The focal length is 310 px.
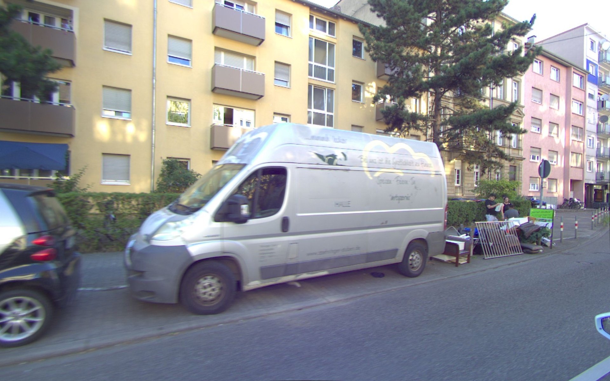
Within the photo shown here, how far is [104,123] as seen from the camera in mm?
13311

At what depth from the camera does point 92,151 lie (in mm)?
13127

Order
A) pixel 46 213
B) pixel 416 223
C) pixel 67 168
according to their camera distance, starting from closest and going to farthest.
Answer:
pixel 46 213, pixel 416 223, pixel 67 168

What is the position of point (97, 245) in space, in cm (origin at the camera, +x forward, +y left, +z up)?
(739, 496, -121)

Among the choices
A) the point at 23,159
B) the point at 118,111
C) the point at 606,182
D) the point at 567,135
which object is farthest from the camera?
the point at 606,182

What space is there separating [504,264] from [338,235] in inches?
193

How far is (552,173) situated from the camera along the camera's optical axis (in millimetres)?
34111

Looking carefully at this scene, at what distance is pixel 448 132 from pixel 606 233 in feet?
25.8

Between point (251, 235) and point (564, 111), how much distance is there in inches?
1701

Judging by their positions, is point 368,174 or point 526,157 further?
point 526,157

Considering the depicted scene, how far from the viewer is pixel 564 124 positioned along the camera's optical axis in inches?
1365

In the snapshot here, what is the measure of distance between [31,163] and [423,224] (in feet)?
43.2

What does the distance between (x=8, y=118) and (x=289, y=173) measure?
1250 cm

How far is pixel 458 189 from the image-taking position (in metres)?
25.9

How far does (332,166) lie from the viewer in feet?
16.7

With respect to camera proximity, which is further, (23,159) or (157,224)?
(23,159)

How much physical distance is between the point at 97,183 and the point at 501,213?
1591cm

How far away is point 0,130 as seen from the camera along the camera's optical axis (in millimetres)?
11666

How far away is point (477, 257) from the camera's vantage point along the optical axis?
799cm

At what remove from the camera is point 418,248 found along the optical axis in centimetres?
632

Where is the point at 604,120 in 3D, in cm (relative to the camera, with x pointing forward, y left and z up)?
(4081, -3879, 904)

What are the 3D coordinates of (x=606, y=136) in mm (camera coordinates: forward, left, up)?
(41196, -39446, 7196)
